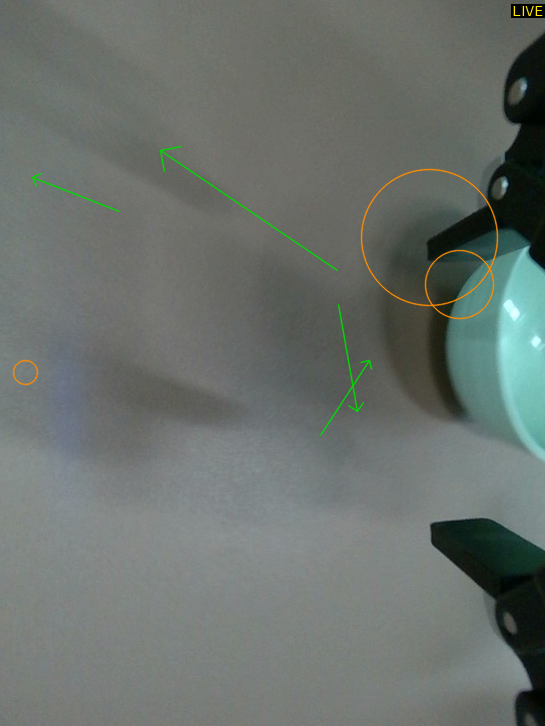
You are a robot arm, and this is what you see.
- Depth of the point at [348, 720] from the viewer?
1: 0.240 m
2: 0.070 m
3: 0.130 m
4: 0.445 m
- 1
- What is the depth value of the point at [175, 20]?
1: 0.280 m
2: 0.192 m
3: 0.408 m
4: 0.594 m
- 2
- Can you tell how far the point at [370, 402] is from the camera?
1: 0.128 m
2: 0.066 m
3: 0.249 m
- 3
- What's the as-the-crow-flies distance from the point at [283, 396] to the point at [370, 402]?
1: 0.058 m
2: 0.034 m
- 1
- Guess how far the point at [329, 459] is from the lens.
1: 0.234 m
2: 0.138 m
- 1
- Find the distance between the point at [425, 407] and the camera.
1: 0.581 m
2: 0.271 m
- 2
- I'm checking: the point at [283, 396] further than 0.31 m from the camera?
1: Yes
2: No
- 2
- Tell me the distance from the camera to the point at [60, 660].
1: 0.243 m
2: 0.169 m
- 2
